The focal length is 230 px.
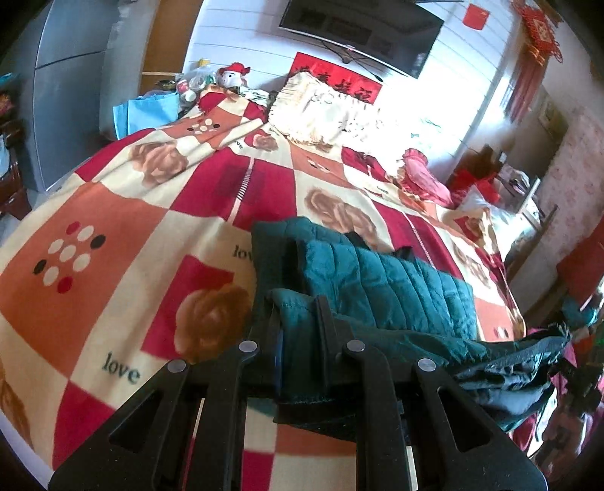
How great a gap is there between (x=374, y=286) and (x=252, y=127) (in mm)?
781

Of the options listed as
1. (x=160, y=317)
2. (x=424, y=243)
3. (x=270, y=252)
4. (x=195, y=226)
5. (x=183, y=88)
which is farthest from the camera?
(x=183, y=88)

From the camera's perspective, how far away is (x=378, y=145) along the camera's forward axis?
1.07m

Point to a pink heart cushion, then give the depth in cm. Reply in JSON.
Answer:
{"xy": [422, 174], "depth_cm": 105.5}

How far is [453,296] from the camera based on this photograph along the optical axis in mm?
371

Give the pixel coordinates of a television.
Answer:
(359, 30)

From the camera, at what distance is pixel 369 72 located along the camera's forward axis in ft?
3.13

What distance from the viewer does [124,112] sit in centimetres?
65.5

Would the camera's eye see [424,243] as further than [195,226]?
Yes

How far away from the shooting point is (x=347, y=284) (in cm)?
30.8

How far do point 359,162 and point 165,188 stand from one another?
856mm

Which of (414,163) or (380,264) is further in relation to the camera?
(414,163)

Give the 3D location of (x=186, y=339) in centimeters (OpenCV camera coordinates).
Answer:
(-13.9, 11.6, 24.9)

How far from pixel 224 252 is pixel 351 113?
1026 millimetres

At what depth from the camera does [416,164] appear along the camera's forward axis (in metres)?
1.12

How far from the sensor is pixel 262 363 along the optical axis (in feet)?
0.24

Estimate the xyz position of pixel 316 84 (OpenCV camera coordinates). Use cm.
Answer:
(9.2, -82.4, 96.6)

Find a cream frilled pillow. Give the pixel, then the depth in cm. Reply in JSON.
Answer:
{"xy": [321, 110], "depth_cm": 96.8}

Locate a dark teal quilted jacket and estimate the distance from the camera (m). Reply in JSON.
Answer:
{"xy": [377, 279], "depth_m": 0.327}

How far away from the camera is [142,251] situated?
311 millimetres

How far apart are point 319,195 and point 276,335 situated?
0.56 meters
